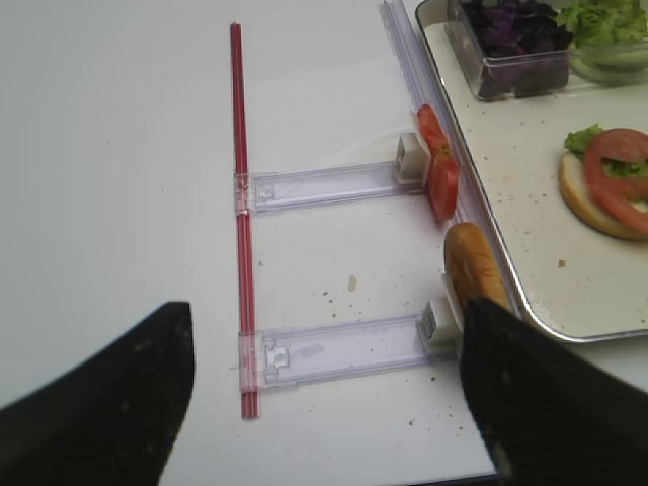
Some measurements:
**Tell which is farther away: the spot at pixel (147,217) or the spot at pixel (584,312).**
spot at pixel (147,217)

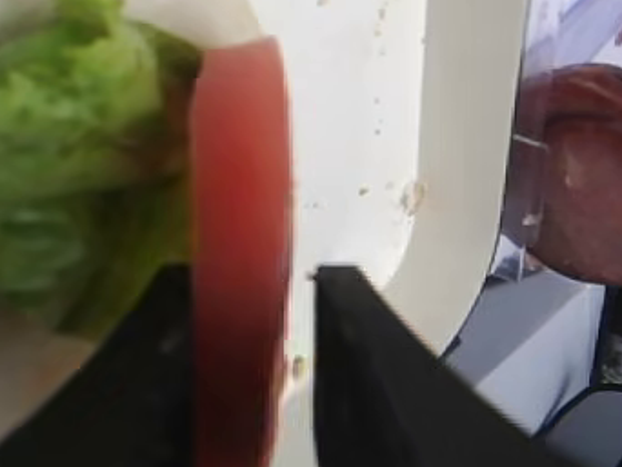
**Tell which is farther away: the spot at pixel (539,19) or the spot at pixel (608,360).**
spot at pixel (608,360)

